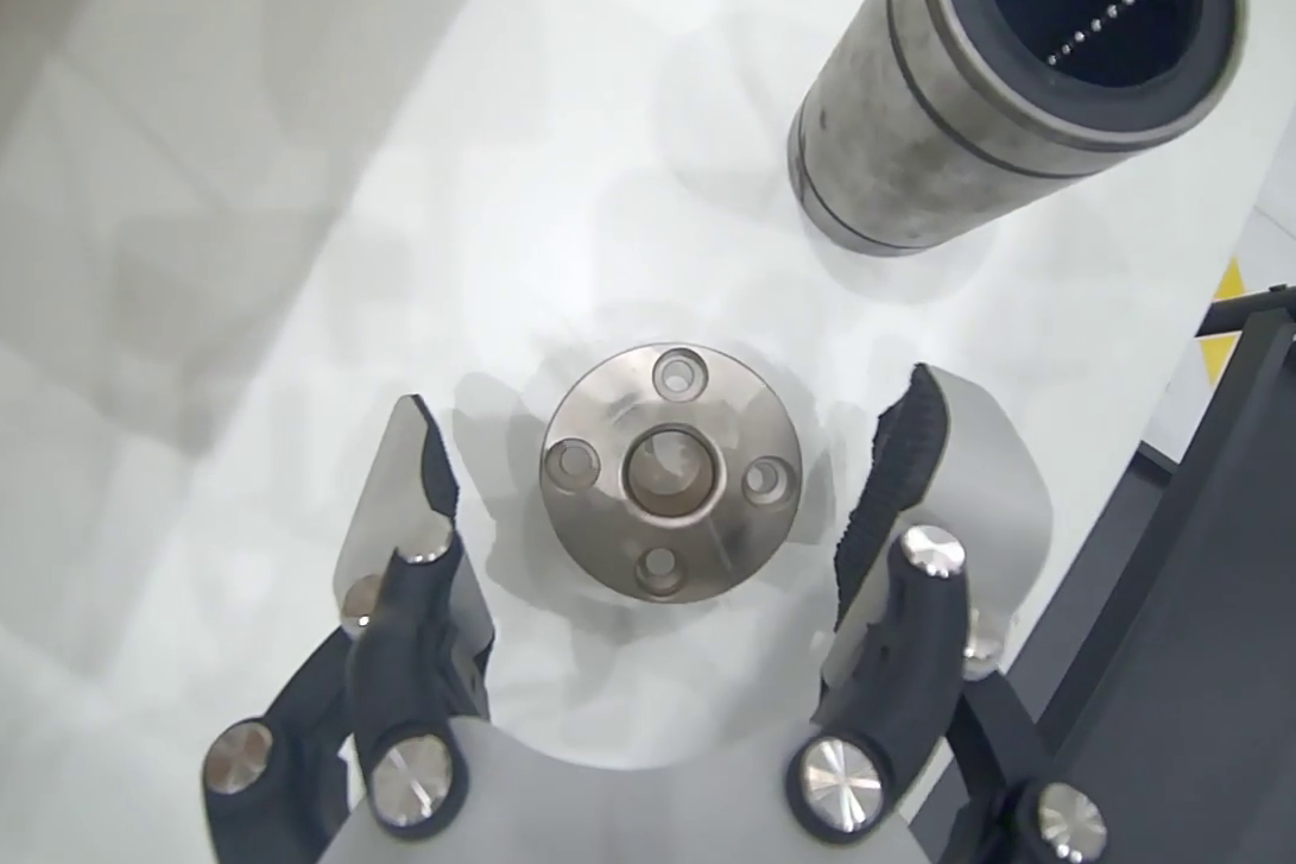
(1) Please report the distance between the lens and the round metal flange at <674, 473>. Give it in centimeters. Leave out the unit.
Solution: 11.4
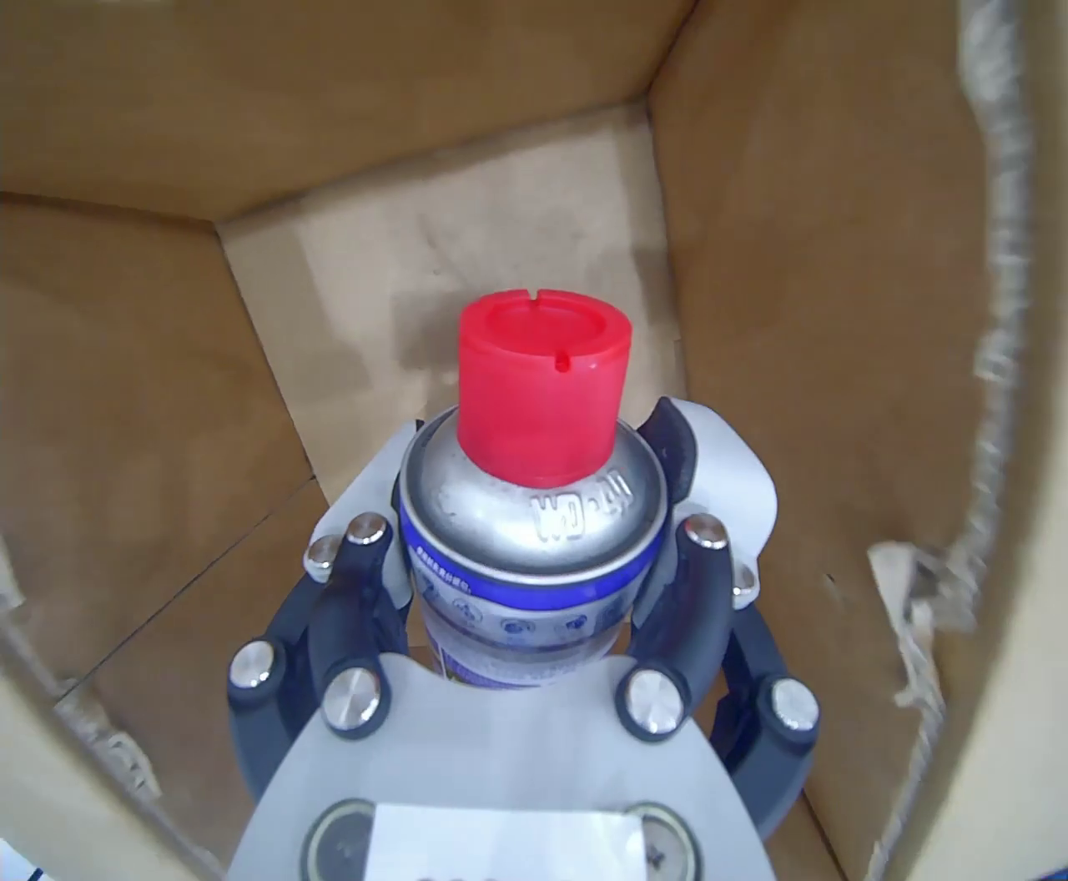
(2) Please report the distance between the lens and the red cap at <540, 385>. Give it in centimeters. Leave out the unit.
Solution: 6.4
